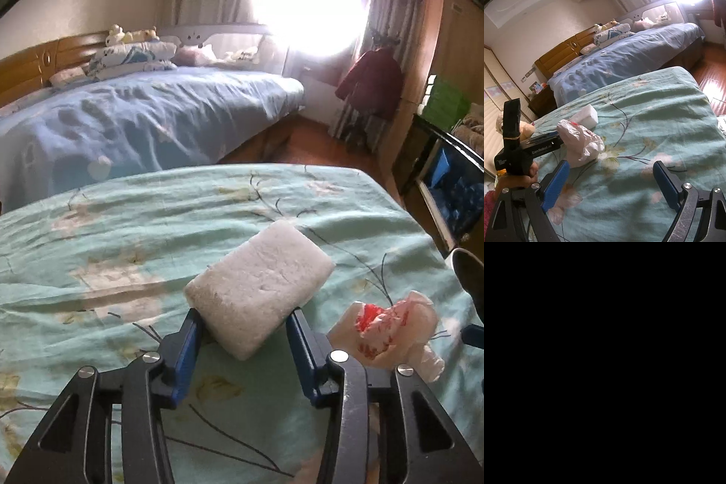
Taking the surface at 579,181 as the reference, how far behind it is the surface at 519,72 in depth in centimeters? 153.9
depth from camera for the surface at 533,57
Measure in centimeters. 174.6
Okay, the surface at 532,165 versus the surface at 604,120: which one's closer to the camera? surface at 532,165
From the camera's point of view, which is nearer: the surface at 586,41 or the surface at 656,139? surface at 656,139
